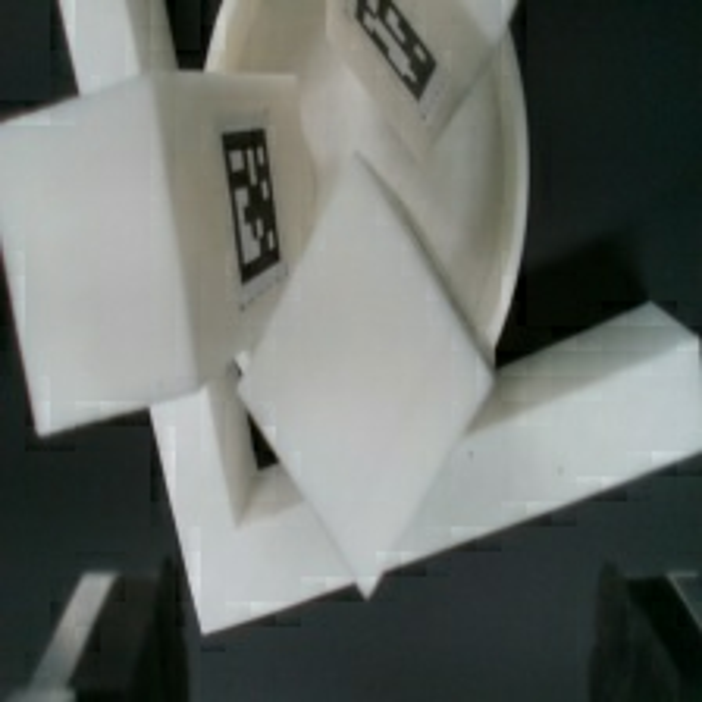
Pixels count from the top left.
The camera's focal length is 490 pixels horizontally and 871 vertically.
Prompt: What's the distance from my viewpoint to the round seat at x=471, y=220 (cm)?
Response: 16.8 centimeters

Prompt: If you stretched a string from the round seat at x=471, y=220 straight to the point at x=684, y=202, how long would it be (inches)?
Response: 3.0 inches

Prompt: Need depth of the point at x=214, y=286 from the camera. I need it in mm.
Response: 105 millimeters

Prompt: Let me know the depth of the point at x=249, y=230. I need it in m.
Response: 0.120 meters

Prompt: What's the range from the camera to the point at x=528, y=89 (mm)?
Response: 172 millimeters

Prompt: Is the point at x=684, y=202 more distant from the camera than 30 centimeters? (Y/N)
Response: N

